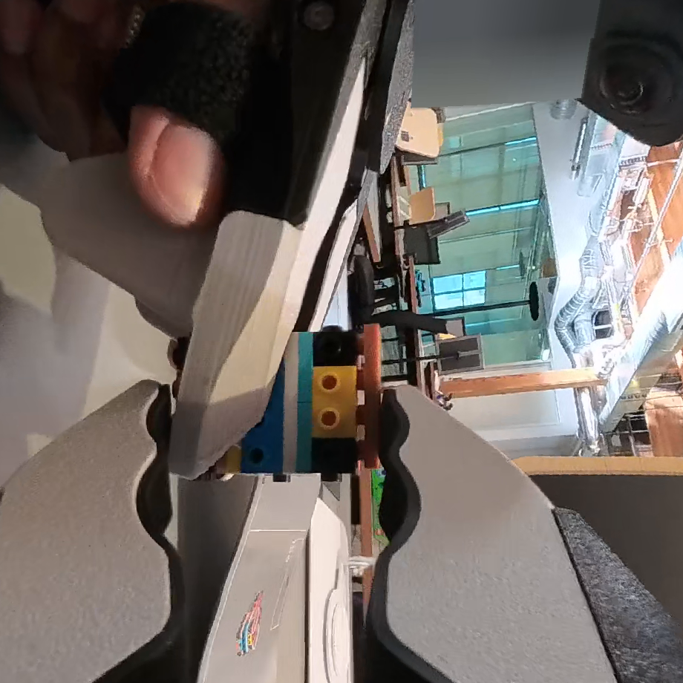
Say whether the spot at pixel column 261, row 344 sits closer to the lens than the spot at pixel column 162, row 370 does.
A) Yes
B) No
A
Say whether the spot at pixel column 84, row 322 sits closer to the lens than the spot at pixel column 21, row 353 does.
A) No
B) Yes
A
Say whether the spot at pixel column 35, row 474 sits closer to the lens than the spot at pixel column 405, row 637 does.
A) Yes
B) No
B
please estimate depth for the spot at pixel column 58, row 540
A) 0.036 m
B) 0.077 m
B
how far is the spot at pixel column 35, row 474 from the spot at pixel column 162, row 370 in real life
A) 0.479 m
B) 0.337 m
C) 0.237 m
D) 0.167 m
D
